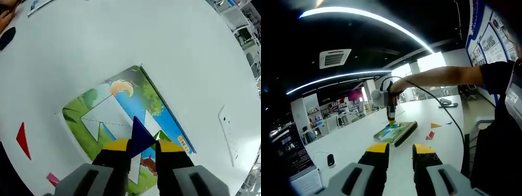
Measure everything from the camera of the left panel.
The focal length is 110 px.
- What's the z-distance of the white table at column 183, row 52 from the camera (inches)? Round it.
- 9 in, roughly.
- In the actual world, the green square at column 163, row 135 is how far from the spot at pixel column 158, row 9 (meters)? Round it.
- approx 0.33 m
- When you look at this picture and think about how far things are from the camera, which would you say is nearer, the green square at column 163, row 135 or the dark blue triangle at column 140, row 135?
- The dark blue triangle is the nearer one.
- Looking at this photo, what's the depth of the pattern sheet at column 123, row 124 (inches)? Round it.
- Around 6 in.
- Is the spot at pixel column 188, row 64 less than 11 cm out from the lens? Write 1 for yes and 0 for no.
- 0
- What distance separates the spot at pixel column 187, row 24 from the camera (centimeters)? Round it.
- About 25 cm from the camera.
